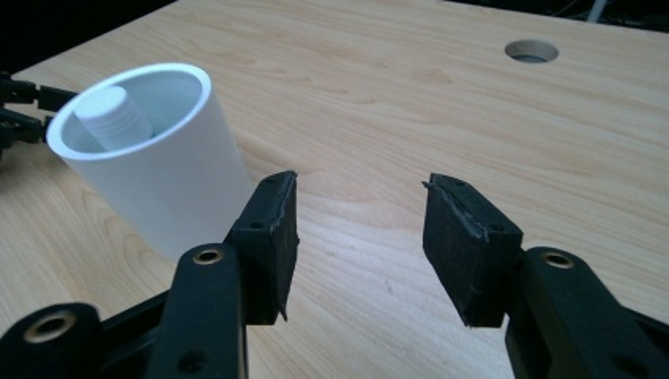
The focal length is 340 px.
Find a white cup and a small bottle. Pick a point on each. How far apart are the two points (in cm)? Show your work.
White cup: pixel (171, 180), depth ≈ 17.6 cm
Small bottle: pixel (108, 112), depth ≈ 16.1 cm
Difference in the image plane ≈ 3.9 cm
Depth difference = 17.6 - 16.1 = 1.5 cm
Distance = sqrt(difference in the image plane^2 + depth difference^2) = sqrt(3.9^2 + 1.5^2) = 4.2 cm
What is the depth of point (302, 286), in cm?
20.4
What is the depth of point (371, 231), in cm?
22.4
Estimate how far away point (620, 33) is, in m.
0.349
